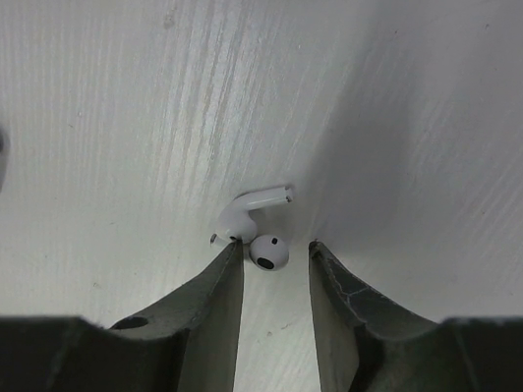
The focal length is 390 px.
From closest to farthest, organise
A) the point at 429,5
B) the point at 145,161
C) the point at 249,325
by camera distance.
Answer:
the point at 429,5, the point at 145,161, the point at 249,325

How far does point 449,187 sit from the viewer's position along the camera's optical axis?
13.1cm

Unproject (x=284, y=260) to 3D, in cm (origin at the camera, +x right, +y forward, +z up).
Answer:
(0.9, 14.8, -2.5)

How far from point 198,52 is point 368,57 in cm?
5.7

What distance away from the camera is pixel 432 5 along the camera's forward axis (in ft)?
0.37

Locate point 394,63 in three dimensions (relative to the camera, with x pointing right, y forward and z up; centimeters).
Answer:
(4.2, 12.0, 4.2)

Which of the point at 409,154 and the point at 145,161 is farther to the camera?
the point at 145,161

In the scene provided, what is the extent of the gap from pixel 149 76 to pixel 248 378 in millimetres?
145

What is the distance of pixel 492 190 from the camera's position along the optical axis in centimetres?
12.8

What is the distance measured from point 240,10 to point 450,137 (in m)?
0.08

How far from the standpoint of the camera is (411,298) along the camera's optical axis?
0.15 metres

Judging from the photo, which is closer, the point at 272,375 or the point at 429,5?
the point at 429,5

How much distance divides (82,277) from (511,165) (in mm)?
186

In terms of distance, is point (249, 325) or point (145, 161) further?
point (249, 325)

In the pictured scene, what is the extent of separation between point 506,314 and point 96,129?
176 mm

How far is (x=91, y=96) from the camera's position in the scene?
0.15 m

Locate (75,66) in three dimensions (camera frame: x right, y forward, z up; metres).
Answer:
(-0.068, 0.145, 0.047)

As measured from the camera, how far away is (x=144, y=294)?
0.594ft

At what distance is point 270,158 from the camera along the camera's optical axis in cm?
14.1

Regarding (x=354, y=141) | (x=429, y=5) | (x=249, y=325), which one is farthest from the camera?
(x=249, y=325)

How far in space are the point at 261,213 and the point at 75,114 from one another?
82 mm

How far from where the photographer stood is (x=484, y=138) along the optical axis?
122mm

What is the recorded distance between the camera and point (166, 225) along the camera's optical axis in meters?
0.16
